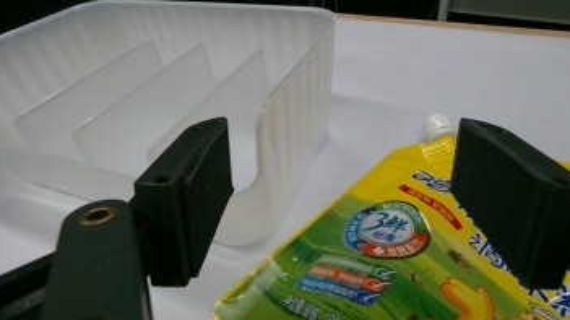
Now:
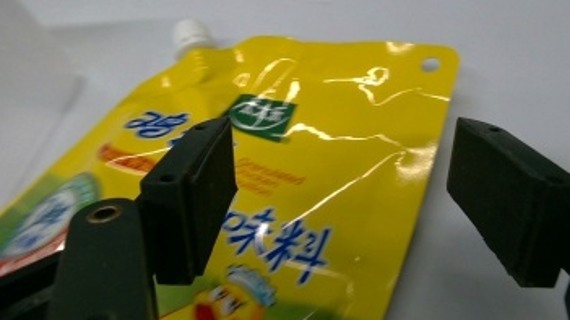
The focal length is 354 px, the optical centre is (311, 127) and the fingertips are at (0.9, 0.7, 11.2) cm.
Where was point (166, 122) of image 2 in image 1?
[442, 183]
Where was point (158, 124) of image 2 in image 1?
[437, 182]
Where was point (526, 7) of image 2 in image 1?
out of view
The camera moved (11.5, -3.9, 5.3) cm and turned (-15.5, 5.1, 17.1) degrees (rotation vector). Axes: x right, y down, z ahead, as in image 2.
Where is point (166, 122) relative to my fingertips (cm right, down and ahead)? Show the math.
In image 1: (442, 183)
Lens distortion: small
With the camera's turn undone = (442, 183) rotated by (15.5, -5.1, -17.1) degrees = (405, 52)
Parallax in x = 405 - 166 = 239 px
Pixels from centre = 405 - 311 = 94 px
Depth = (focal length * move right - pixels from centre * move ahead) / parallax = (354 * 11.5 - 94 * 5.3) / 239 = (4071 - 498.2) / 239 = 3572.8 / 239 = 14.9 cm
Right of the camera = (x - centre x) * depth / focal length = (166 - 311) * 14.9 / 354 = -6.1 cm
Down from the camera = (y - centre y) * depth / focal length = (122 - 127) * 14.9 / 354 = -0.2 cm
Offset = (right, down, depth) - fingertips = (-6.1, -0.2, 14.9) - (0.9, 0.7, 11.2) = (-7.0, -0.9, 3.7) cm
Would the fingertips close on that exact spot? no
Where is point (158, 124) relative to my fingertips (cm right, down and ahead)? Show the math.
In image 1: (437, 182)
Lens distortion: small
With the camera's turn undone = (437, 182) rotated by (15.5, -5.1, -17.1) degrees = (400, 53)
Parallax in x = 400 - 158 = 242 px
Pixels from centre = 400 - 311 = 89 px
Depth = (focal length * move right - pixels from centre * move ahead) / parallax = (354 * 11.5 - 89 * 5.3) / 242 = (4071 - 471.7) / 242 = 3599.3 / 242 = 14.9 cm
Right of the camera = (x - centre x) * depth / focal length = (158 - 311) * 14.9 / 354 = -6.4 cm
Down from the camera = (y - centre y) * depth / focal length = (124 - 127) * 14.9 / 354 = -0.1 cm
Offset = (right, down, depth) - fingertips = (-6.4, -0.1, 14.9) - (0.9, 0.7, 11.2) = (-7.3, -0.8, 3.7) cm
Would the fingertips close on that exact spot? no
